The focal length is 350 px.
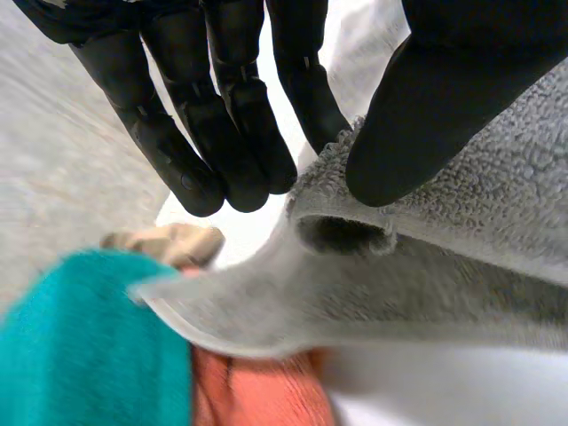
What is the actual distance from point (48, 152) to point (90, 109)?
8.3 cm

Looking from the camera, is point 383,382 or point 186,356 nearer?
point 383,382

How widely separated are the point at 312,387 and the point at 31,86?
51.0 cm

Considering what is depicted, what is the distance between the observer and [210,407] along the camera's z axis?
0.17m

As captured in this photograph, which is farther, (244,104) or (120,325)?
(120,325)

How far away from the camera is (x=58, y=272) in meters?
0.19

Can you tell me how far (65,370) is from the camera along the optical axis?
0.16 m

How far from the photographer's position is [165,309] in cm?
19.5

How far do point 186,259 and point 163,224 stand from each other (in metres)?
0.23

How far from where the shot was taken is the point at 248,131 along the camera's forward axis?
133 mm

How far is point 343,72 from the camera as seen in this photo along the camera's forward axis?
345 millimetres

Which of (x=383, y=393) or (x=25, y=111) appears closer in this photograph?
(x=383, y=393)

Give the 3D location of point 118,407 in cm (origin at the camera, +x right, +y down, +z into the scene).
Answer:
(-7.6, 8.7, 15.7)

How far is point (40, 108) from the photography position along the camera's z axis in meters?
0.45

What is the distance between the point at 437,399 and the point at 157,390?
0.418ft

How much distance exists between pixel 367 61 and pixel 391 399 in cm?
27.9

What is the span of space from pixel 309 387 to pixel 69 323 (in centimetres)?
12.3

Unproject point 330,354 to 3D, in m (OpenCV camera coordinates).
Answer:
(0.023, 0.070, 0.176)

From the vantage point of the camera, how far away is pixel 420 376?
149 mm

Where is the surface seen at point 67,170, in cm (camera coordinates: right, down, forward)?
(-29.6, -6.1, 46.9)

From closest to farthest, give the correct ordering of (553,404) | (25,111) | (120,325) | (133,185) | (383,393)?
(553,404) < (383,393) < (120,325) < (25,111) < (133,185)

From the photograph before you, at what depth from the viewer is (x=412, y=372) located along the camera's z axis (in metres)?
0.15

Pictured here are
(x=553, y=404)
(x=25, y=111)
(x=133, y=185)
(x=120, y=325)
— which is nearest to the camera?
(x=553, y=404)
